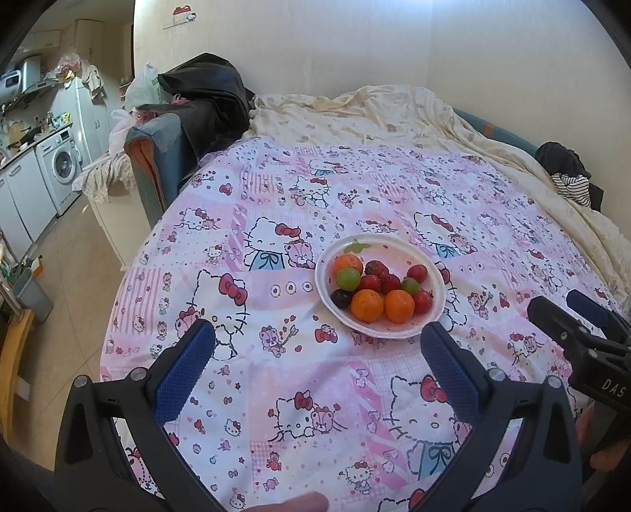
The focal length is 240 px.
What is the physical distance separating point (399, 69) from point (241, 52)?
1051mm

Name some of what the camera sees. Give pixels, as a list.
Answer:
- washing machine [59,166]

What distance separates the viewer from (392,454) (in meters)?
0.161

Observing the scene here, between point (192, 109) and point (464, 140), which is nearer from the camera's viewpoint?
point (192, 109)

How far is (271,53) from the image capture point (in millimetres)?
1091

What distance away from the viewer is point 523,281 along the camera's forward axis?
1.091ft

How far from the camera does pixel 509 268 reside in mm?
360

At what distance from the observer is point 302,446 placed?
179 mm

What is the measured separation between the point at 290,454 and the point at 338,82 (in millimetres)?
1725

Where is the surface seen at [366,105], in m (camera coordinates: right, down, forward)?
(0.288, -0.858, 1.208)

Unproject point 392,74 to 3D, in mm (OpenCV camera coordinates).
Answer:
(520, -1228, 1276)

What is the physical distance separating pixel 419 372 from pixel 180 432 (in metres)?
0.273

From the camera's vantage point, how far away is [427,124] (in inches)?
45.55

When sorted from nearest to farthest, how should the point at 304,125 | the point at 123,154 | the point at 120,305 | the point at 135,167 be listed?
1. the point at 120,305
2. the point at 135,167
3. the point at 123,154
4. the point at 304,125

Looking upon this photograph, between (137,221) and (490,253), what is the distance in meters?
0.975

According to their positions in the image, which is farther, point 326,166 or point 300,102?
point 300,102

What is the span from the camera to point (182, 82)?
782 mm

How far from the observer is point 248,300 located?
1.009 ft
